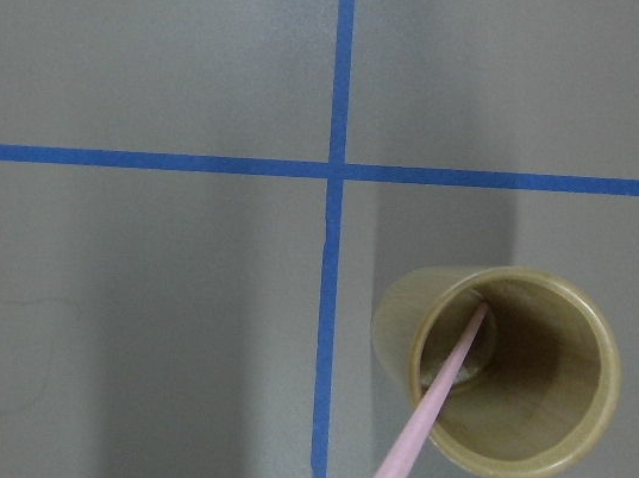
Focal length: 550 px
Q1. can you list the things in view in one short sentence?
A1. there's a tan cup, a long pink stick-like object reaching into it, and crossing blue lines on a gray surface.

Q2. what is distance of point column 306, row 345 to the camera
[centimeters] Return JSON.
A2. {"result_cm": 34.0}

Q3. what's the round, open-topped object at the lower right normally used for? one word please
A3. drinking

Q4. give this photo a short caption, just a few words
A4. pink stick in a tan cup

